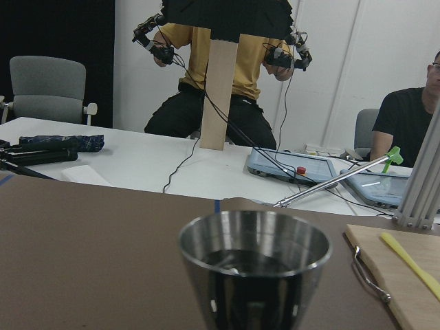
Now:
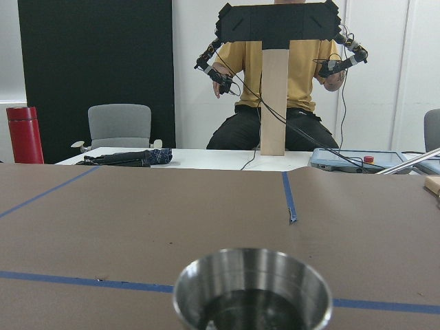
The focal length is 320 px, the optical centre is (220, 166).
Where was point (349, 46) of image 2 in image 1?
[298, 47]
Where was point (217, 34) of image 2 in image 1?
[163, 12]
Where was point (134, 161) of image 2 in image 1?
[59, 151]
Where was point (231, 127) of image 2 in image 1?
[171, 109]
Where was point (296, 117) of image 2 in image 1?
[240, 106]
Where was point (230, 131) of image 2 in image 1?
[170, 114]
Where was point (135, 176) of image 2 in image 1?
[53, 198]
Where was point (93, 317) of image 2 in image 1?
out of view
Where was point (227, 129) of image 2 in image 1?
[168, 111]
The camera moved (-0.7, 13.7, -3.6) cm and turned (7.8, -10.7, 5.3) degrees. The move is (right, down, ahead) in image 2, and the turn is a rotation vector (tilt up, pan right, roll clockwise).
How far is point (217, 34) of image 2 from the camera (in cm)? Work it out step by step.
Match in image 1: (163, 12)
Lens distortion: small
Corrected for the turn = (163, 12) rotated by (-7.8, 10.7, -5.3) degrees = (214, 68)
Disparity in y = 68 - 34 = 34 px
Pixels from centre = 68 - 166 = -98 px
Depth = (focal length * move down - pixels from centre * move ahead) / disparity = (320 * 13.7 - (-98) * (-3.6)) / 34 = (4384 - 352.8) / 34 = 4031.2 / 34 = 118.6 cm
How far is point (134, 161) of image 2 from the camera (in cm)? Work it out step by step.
Match in image 1: (59, 151)
Lens distortion: small
Corrected for the turn = (59, 151) rotated by (-7.8, 10.7, -5.3) degrees = (129, 206)
Disparity in y = 206 - 161 = 45 px
Pixels from centre = 206 - 166 = 40 px
Depth = (focal length * move down - pixels from centre * move ahead) / disparity = (320 * 13.7 - 40 * (-3.6)) / 45 = (4384 - (-144)) / 45 = 4528 / 45 = 100.6 cm
